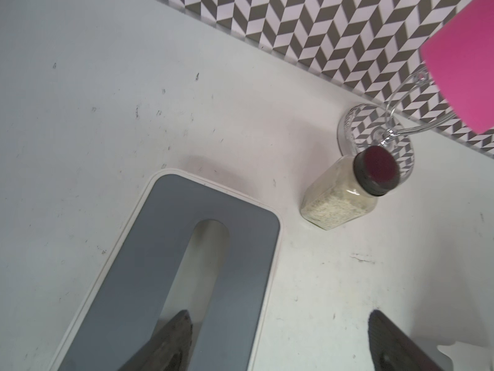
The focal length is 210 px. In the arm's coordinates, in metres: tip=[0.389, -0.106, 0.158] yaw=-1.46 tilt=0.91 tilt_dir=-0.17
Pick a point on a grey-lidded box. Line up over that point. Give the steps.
Grey-lidded box: at (136, 273)
Where the gripper would land: (232, 302)
Gap right in the image ≈ -0.073 m
Gap up in the image ≈ 0.020 m
Image right, in the arm's axes = (cos(yaw), sin(yaw)) = (cos(-1.46), sin(-1.46)) = (0.111, -0.994)
Image up, in the arm's axes = (-sin(yaw), cos(yaw)) = (0.994, 0.111)
Move = gap right × image right + gap up × image up = -0.073 × (0.111, -0.994) + 0.020 × (0.994, 0.111) = (0.012, 0.075) m
New position = tip + move = (0.389, -0.106) + (0.012, 0.075) = (0.401, -0.031) m
Distance to move = √(0.012² + 0.075²) = 0.076 m
Lined up to begin with (within 0.02 m)? 0.076 ≥ 0.02, so no
